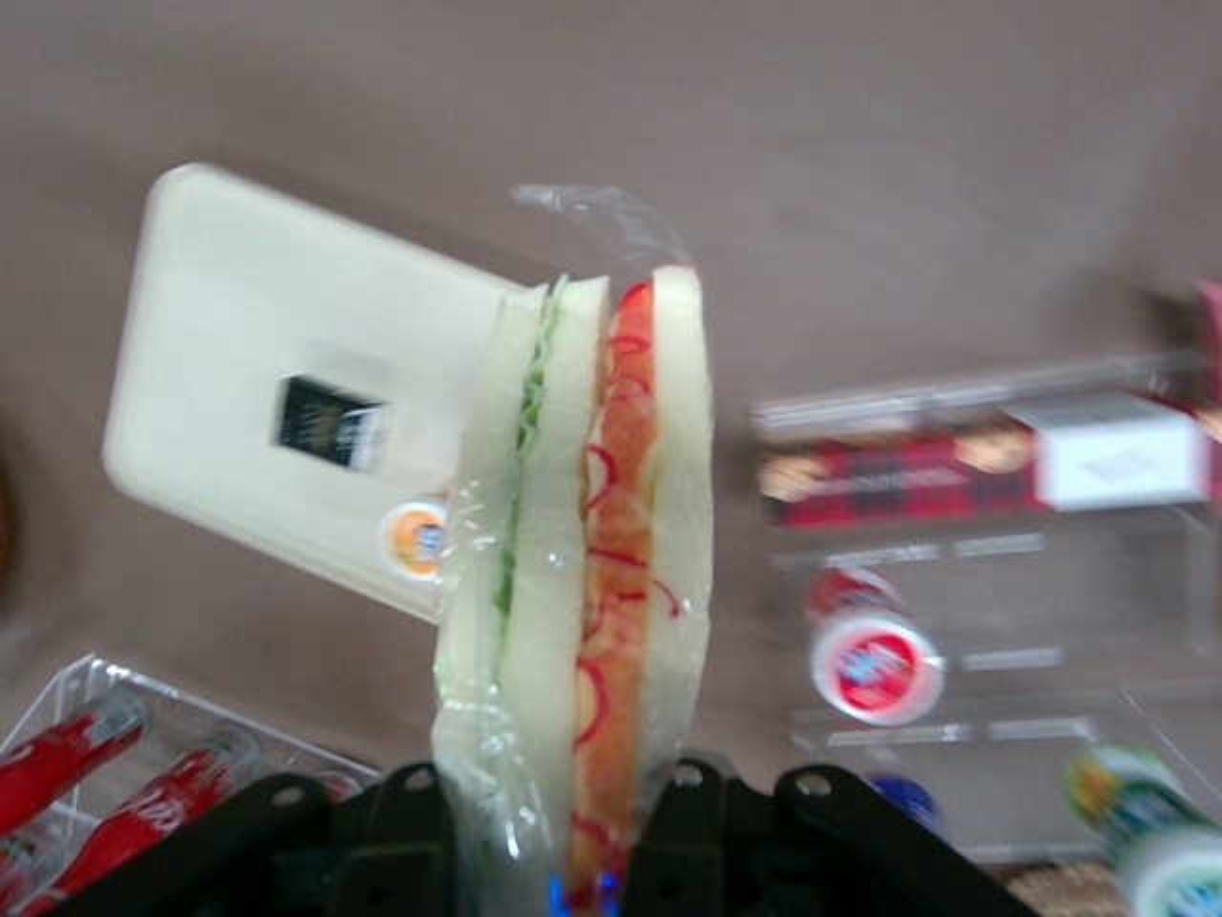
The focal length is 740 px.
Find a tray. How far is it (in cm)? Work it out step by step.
Pixel: (210, 365)
Edges: (240, 543), (362, 226)
Size in pixels = √((362 − 240)² + (543 − 226)²) = 340 px
Real size ≈ 27.4 cm
Distance = focal length × real size / size in pixels = 740 × 27.4 / 340 = 59.6 cm
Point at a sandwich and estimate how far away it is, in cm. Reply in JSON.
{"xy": [583, 574], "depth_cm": 13.3}
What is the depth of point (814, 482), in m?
0.406
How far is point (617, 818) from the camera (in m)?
0.111
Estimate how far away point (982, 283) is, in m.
0.475
